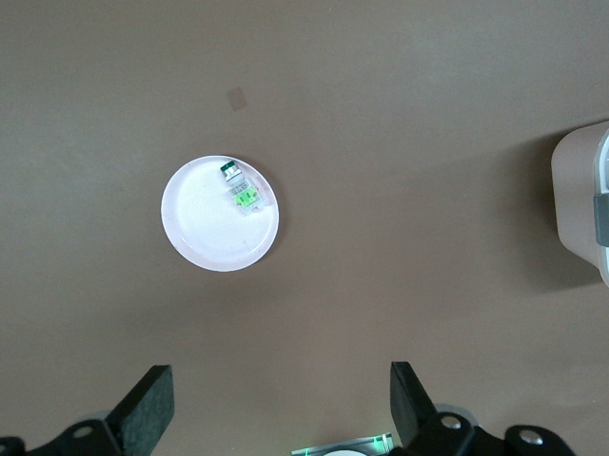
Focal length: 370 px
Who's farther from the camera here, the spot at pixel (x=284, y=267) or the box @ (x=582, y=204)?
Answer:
the spot at pixel (x=284, y=267)
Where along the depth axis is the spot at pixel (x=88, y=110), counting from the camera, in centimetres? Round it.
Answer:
56 cm
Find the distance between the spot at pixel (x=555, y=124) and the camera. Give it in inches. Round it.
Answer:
22 in
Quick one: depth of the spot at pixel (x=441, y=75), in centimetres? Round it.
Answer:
54 cm
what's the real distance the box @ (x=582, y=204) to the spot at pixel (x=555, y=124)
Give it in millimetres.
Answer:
141 mm
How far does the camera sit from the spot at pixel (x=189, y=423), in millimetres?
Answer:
691 mm
